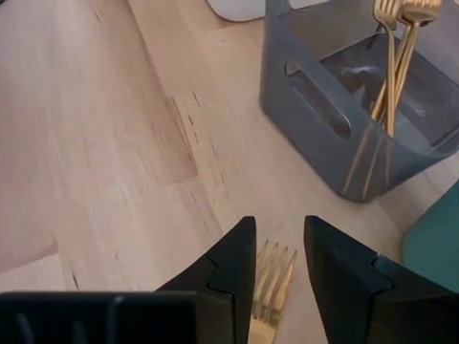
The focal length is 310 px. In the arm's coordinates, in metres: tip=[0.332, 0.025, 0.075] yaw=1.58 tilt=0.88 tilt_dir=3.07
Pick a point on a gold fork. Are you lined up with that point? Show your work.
Gold fork: at (270, 281)
Where the gripper would land if lowered straight down: (256, 277)
Offset right in the picture ≈ 0.008 m
Offset up in the picture ≈ -0.003 m
Picture right, in the arm's axes = (cos(yaw), sin(yaw)) = (cos(1.58), sin(1.58)) = (-0.009, 1.000)
Picture up, in the arm's axes = (-sin(yaw), cos(yaw)) = (-1.000, -0.009)
Move = offset right * picture right + offset up * picture up = 0.008 * (-0.009, 1.000) + (-0.003) * (-1.000, -0.009) = (0.003, 0.008) m
Target = tip + move = (0.332, 0.025) + (0.003, 0.008) = (0.335, 0.033) m
Distance to move = sqrt(0.003^2 + 0.008^2) = 0.009 m
Lined up (within 0.02 m)? 0.009 < 0.02, so yes
